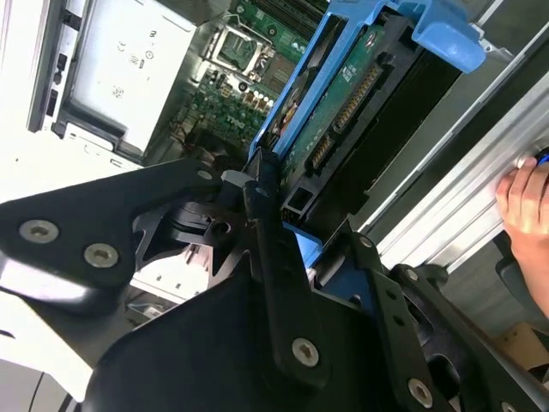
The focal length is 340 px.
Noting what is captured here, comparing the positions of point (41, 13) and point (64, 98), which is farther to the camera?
point (64, 98)

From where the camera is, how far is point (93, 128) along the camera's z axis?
1.035ft

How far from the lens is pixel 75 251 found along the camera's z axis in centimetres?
6.6

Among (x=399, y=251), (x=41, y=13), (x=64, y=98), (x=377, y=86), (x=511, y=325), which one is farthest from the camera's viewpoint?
(x=511, y=325)

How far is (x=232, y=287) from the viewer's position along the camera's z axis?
3.13 inches

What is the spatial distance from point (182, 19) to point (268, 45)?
156mm

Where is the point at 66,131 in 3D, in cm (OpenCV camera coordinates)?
(-19.0, -6.7, 31.1)

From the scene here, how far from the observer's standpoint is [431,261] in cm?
61.2

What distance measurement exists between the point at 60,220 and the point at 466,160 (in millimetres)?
550

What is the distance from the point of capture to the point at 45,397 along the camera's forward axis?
110.8cm

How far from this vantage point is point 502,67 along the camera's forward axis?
28.2cm

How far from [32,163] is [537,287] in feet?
2.912

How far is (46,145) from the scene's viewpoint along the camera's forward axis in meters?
0.509

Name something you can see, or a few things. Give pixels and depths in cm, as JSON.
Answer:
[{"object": "disk", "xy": [343, 103], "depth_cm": 11.2}]

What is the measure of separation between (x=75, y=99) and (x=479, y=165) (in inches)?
20.81

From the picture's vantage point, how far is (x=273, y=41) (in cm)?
40.4

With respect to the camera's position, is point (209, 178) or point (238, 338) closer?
point (238, 338)

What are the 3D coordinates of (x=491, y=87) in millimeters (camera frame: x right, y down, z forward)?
(183, -98, 282)
